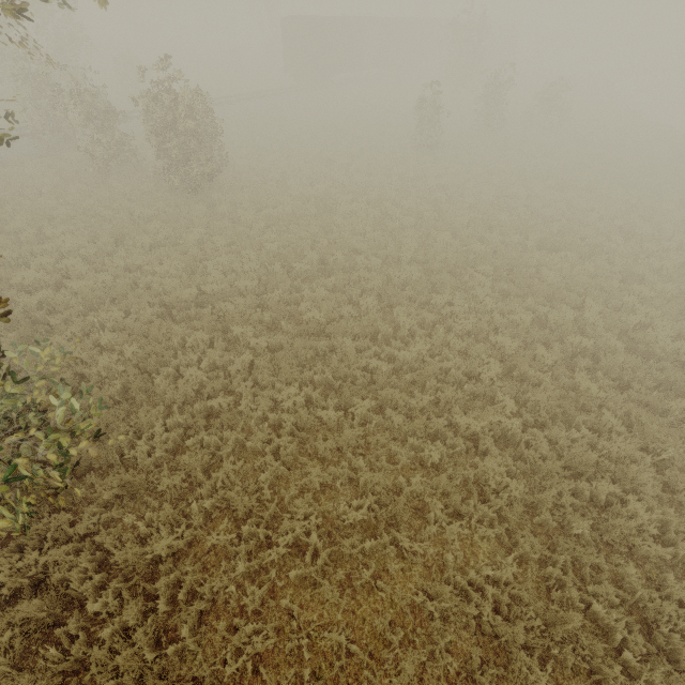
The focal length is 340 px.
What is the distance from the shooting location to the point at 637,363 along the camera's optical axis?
8.72 m

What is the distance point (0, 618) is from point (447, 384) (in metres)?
8.26

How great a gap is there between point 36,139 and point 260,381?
2182 cm

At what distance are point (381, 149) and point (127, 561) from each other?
2180cm

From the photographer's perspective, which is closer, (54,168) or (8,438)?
(8,438)

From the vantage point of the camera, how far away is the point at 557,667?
4.74 meters

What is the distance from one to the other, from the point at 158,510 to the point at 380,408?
4.61 meters

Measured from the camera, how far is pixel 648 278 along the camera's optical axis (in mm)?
11273

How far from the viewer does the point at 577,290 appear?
35.4ft

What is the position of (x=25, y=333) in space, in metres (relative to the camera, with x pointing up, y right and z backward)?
(0.23, -7.90, -8.52)

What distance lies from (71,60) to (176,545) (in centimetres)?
3354

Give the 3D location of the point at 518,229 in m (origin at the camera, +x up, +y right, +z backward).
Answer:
(4.42, 6.89, -13.41)

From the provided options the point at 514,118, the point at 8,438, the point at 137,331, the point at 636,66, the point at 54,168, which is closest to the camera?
the point at 8,438

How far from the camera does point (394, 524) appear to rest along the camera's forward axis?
235 inches

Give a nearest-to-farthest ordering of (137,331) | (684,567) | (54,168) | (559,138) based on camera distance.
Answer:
(684,567) < (137,331) < (54,168) < (559,138)

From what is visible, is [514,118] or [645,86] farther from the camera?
[645,86]

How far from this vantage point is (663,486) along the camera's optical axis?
21.8ft

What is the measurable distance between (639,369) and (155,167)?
19152mm

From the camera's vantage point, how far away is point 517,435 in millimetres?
7020

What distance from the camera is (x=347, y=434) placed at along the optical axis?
6.52 metres

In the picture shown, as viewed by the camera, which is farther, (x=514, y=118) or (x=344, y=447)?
(x=514, y=118)
